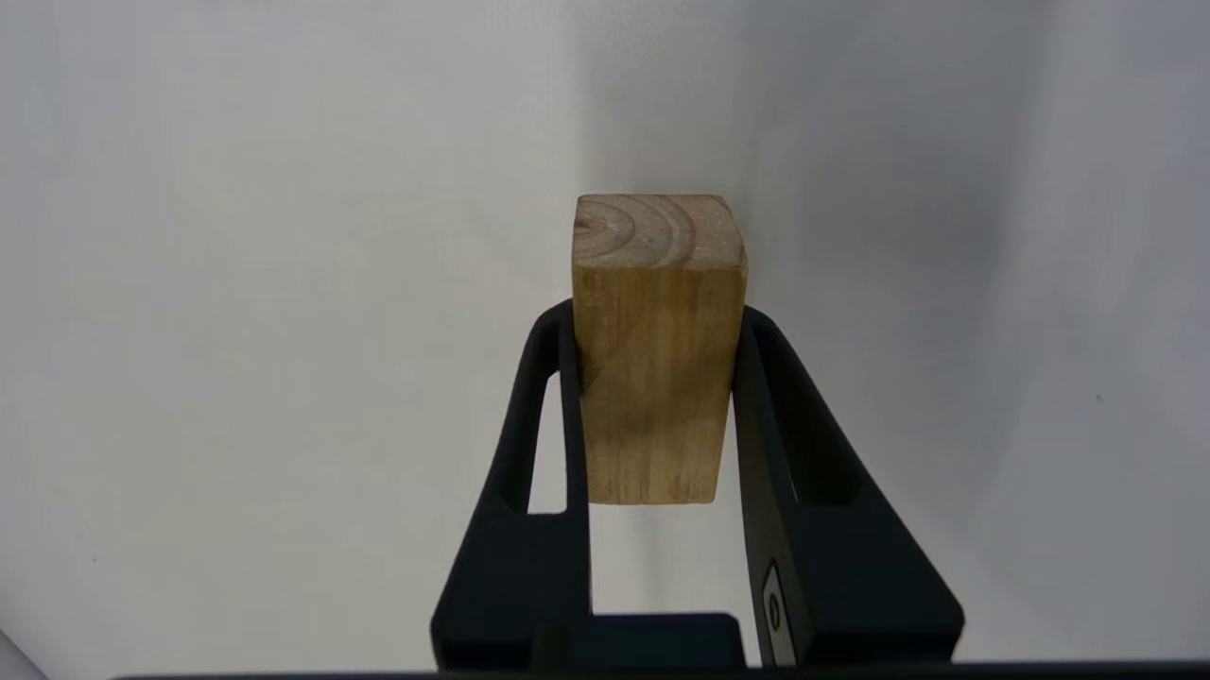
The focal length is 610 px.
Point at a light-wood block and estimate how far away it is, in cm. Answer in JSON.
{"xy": [658, 349], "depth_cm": 11.1}
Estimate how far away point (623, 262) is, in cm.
10.4
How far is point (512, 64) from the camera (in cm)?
14.3
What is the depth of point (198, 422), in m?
0.228
